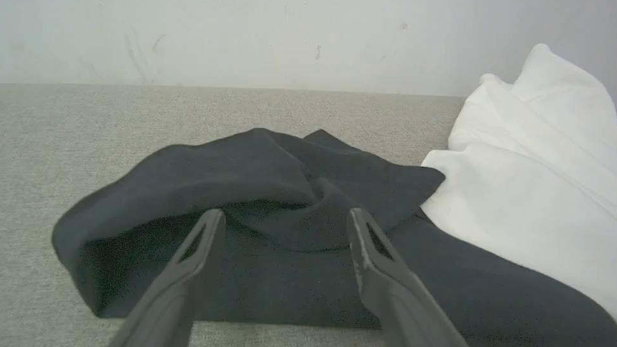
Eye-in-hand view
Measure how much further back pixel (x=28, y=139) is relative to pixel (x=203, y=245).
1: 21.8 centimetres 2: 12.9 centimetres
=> 2
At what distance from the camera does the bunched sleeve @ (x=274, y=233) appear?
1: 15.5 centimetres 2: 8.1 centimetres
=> 1
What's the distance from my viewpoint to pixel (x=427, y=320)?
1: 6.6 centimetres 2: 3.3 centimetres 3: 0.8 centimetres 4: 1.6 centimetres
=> 1
